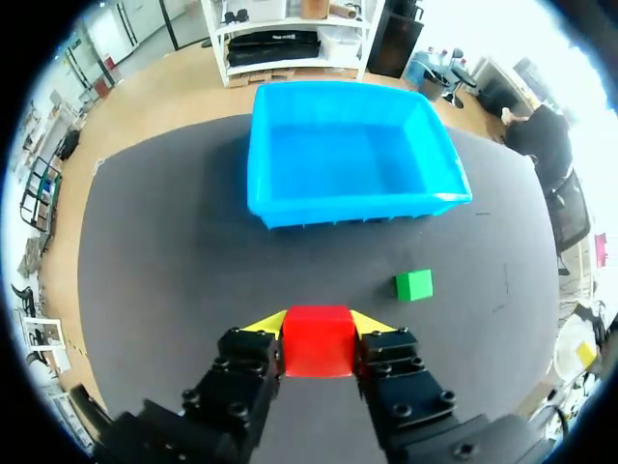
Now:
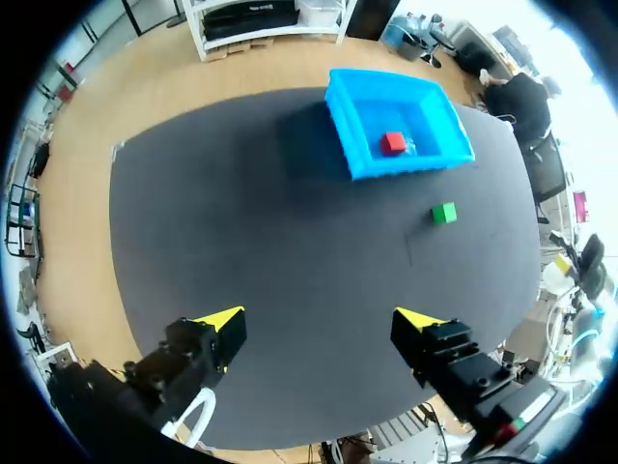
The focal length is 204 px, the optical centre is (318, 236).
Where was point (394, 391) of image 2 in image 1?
out of view
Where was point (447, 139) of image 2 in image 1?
[435, 173]
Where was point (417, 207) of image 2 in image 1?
[373, 273]
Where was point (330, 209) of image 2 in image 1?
[237, 263]
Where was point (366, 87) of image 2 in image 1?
[315, 105]
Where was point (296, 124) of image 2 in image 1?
[228, 156]
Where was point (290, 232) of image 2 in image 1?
[191, 282]
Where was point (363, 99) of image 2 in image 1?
[317, 122]
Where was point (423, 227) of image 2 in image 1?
[377, 304]
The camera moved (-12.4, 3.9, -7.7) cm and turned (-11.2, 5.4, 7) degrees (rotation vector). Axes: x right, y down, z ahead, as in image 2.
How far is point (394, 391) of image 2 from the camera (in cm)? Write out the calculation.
Match in image 1: out of view, so can't triangulate
Depth by eye: about 28.2 cm
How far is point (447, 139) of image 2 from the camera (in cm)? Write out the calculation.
Match in image 1: (435, 173)
Lens distortion: too large to triangulate
Depth by eye: about 29.4 cm
